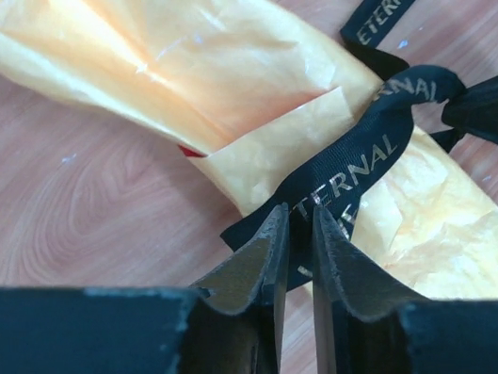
1. In this wrist-cam shot, is the black printed strap located at (331, 180) on the left or the right side of the fingers?
right
2. How big is the gap between the gripper tips and the paper located at (123, 23)? No need to be exact. Spell it out.
ten centimetres
3. please estimate depth for the black printed strap located at (331, 180)
No need to be exact. Spell it out.
fifteen centimetres
